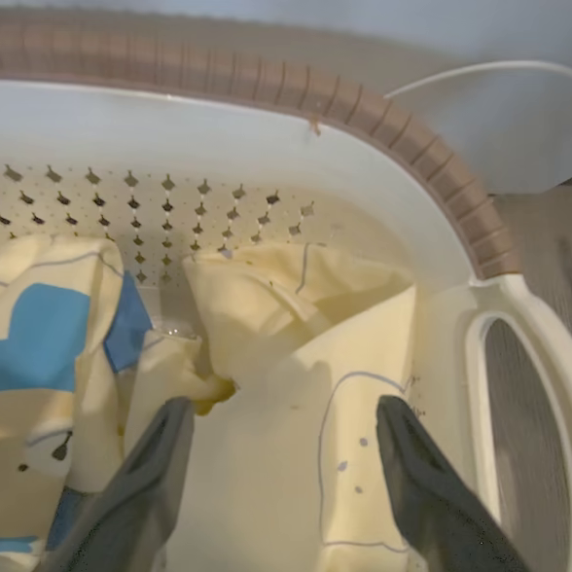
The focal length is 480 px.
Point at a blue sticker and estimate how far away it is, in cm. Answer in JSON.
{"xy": [28, 361], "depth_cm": 17.7}
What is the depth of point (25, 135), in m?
0.146
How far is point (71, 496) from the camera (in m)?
0.200
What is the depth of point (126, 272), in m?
0.213
